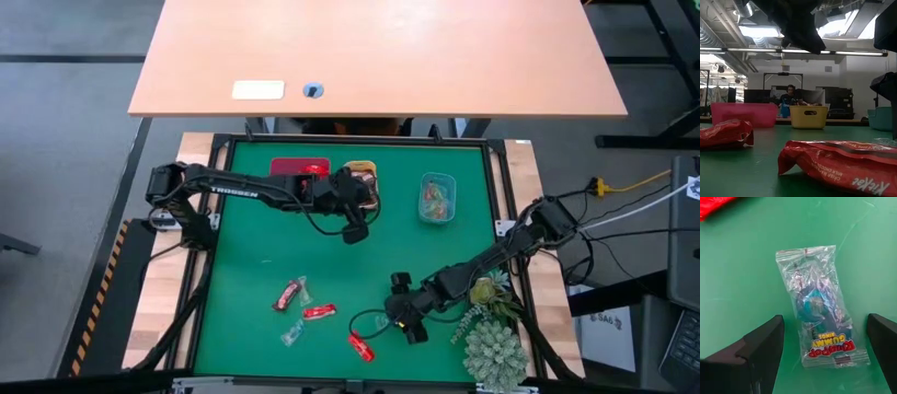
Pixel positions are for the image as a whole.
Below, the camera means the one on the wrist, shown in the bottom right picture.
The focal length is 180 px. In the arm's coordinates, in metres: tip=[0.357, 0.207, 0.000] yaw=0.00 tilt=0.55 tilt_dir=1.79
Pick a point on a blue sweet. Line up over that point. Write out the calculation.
Blue sweet: pixel (818, 304)
Spot straight below the gripper: (826, 325)
Gap right in the picture ≈ -0.005 m
Gap up in the picture ≈ 0.013 m
Picture right, in the arm's axes = (cos(yaw), sin(yaw)) = (cos(0.00), sin(0.00)) = (1.000, 0.000)
Picture up, in the arm's axes = (-sin(yaw), cos(yaw)) = (0.000, 1.000)
Move = gap right × picture right + gap up × picture up = -0.005 × (1.000, 0.000) + 0.013 × (0.000, 1.000) = (-0.005, 0.013) m
Goal = tip + move = (0.357, 0.207) + (-0.005, 0.013) = (0.352, 0.220) m
Length of the move = √((-0.005)² + 0.013²) = 0.014 m
Lined up before moving (within 0.02 m)? 0.014 < 0.02, so yes
